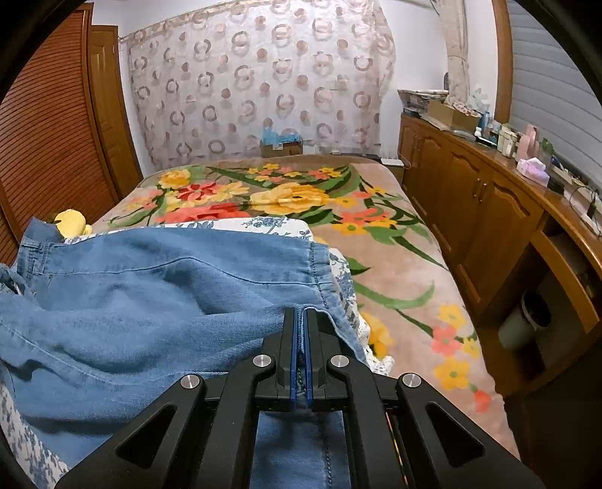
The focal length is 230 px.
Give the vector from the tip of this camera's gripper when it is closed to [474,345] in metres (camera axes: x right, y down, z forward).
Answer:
(0.404, 0.157, 0.269)

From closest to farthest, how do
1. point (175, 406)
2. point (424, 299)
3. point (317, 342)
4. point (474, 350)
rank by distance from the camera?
point (175, 406) → point (317, 342) → point (474, 350) → point (424, 299)

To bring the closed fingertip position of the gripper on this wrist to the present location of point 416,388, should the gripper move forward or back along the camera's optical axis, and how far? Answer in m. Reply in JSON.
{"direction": "back", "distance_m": 0.067}

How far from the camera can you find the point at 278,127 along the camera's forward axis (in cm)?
168.2

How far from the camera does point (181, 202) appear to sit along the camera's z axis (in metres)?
0.925

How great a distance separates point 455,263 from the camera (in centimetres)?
111.2

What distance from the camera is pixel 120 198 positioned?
3.596 feet

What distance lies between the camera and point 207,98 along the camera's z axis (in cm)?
148.2

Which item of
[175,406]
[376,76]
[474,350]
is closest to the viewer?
[175,406]

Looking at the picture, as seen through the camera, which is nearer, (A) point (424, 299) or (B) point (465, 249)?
(A) point (424, 299)

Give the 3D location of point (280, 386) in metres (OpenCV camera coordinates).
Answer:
(-0.005, 0.042, 0.071)

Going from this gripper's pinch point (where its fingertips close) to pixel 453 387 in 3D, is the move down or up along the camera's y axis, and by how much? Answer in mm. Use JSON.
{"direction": "down", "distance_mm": 212}

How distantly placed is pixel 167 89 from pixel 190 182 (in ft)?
3.928

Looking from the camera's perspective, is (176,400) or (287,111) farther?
(287,111)

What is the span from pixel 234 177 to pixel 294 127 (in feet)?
3.074

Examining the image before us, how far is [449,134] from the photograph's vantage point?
1.011 meters

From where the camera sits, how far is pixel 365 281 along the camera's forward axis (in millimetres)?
562

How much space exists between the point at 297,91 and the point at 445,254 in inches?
61.74

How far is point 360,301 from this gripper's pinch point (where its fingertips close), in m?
0.415

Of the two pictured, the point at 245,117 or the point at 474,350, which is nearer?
the point at 474,350

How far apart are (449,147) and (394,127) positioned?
74.4cm

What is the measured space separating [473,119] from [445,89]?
0.654 m

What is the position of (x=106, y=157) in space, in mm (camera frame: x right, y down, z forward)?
(-1067, -575, 913)

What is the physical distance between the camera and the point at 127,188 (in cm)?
163.4

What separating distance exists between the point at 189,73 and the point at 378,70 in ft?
4.903

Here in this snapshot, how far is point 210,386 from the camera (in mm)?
70

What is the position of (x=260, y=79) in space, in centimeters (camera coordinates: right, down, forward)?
(-27.7, -138.8, 141.5)
